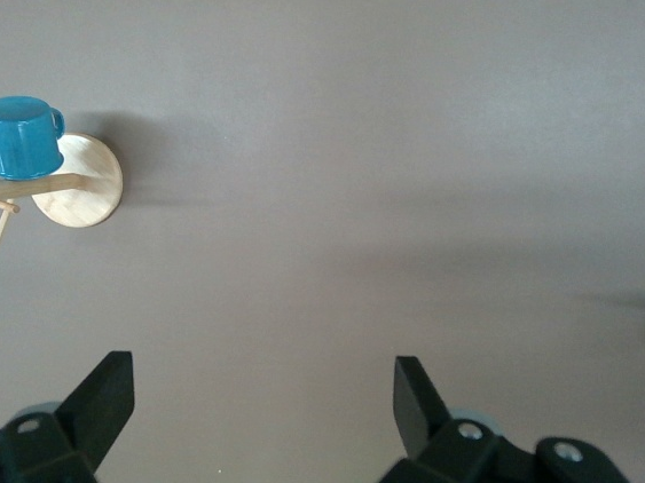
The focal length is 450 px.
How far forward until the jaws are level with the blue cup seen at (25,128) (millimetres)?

303 millimetres

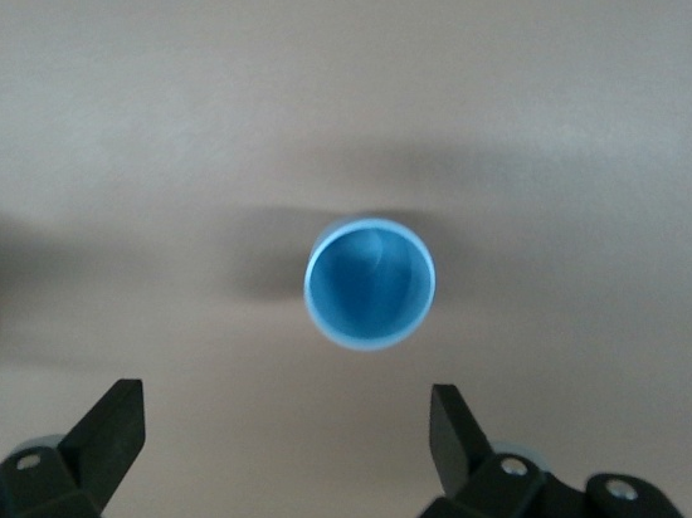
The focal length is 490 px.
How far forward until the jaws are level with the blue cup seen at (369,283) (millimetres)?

218 millimetres

